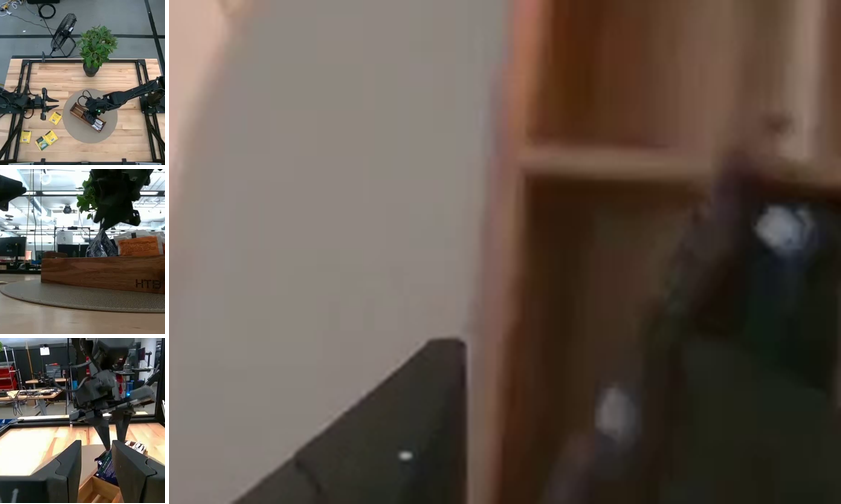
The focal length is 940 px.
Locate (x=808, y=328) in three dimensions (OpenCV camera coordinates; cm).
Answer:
(4.8, 1.2, 15.1)

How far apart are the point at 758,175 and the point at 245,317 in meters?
0.15

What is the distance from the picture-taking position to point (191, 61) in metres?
0.27

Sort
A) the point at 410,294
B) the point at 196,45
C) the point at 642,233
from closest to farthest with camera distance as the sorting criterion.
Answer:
the point at 642,233, the point at 410,294, the point at 196,45

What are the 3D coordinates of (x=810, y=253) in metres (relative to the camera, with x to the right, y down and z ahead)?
(0.050, 0.000, 0.154)

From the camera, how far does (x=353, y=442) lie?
0.253 ft

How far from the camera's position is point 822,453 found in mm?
77

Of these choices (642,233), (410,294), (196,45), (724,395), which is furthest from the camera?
(196,45)

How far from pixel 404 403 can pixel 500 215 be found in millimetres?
94

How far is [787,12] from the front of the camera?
0.20 m

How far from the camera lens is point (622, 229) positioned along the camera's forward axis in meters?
0.21

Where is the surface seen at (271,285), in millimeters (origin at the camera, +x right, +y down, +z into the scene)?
(-62, 9, 251)

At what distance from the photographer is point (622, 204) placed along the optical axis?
20.7cm

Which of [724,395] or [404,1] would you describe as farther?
[404,1]

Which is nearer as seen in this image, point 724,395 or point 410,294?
point 724,395

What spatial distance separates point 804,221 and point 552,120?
0.181 feet

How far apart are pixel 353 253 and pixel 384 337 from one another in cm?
2.3

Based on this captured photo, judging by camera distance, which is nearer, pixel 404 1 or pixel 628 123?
pixel 628 123

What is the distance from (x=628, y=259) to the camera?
207 mm

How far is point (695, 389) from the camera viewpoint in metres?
0.10

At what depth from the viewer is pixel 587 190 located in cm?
19.0

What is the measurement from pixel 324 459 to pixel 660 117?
148 millimetres

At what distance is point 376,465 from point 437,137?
170 mm
